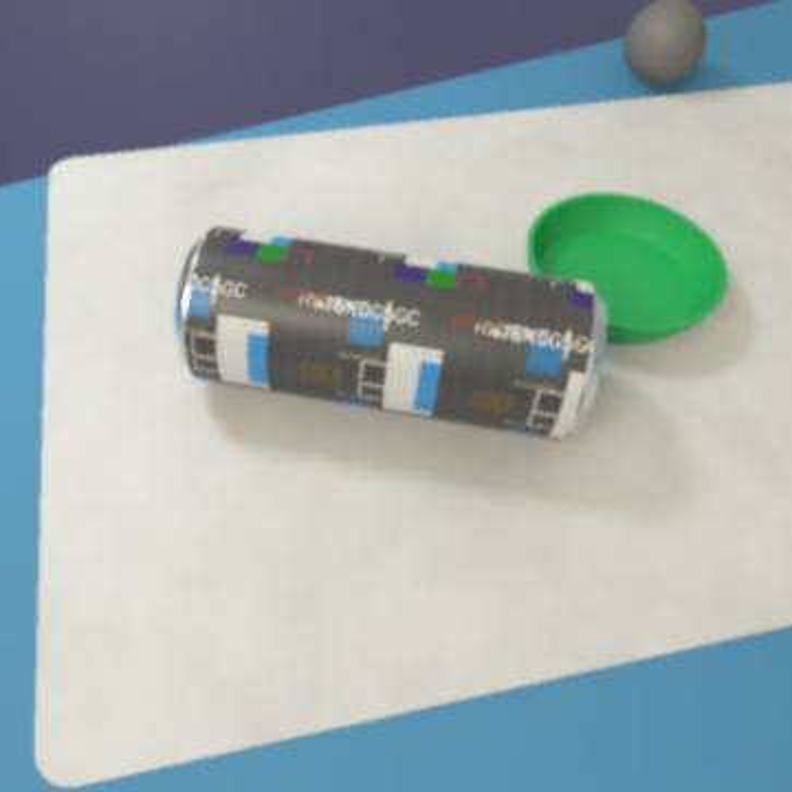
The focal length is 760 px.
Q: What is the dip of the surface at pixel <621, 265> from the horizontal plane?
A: 0°
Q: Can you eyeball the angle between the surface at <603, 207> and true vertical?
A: 22°
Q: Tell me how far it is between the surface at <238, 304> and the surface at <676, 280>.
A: 18.3 centimeters
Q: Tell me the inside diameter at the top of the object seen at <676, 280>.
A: 7.2 centimeters
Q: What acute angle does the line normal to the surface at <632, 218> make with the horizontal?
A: 24°
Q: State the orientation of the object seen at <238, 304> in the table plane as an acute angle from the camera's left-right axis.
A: 9°
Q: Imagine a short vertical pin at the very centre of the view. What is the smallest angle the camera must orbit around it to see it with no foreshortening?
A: 53°
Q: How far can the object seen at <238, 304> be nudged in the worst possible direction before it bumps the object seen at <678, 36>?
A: 19.2 centimeters
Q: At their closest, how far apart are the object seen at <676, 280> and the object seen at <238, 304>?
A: 0.8 centimeters
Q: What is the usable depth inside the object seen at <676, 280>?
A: 1.4 centimeters
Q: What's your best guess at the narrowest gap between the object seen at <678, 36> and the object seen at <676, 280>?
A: 11.0 centimeters
